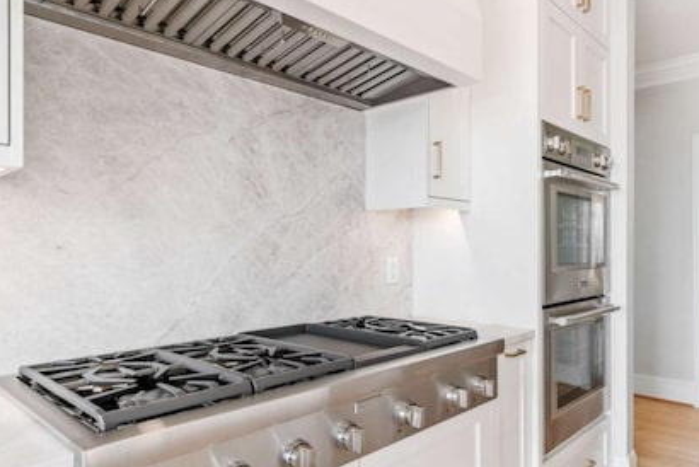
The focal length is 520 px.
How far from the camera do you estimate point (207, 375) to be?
3.96ft

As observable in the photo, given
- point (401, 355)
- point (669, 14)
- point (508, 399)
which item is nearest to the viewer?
point (401, 355)

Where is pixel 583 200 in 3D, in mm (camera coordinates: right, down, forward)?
(1085, -154, 2289)

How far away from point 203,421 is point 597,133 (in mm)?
2249

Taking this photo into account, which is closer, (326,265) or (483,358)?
(483,358)

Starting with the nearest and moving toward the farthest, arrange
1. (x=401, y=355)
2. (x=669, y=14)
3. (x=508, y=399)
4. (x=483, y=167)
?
(x=401, y=355) < (x=508, y=399) < (x=483, y=167) < (x=669, y=14)

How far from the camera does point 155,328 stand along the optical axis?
161 centimetres

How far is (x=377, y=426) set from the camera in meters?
1.34

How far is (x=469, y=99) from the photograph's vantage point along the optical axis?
2.20 m

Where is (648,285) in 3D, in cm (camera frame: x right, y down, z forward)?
(251, 44, 407)

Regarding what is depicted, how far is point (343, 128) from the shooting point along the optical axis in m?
2.12

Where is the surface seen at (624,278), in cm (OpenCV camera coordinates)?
(142, 23, 251)

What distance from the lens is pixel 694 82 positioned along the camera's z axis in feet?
12.7

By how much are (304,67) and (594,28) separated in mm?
1551

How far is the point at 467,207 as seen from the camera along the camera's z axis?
7.08 ft

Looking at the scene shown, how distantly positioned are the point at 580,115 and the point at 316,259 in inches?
53.9

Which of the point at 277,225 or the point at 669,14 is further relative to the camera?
the point at 669,14

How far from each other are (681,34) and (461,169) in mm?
2612

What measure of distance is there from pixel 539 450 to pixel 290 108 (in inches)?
63.4

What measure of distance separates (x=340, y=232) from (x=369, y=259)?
0.19m

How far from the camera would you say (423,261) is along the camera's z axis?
236 centimetres

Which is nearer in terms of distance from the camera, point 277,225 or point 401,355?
point 401,355

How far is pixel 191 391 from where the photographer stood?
1099 millimetres
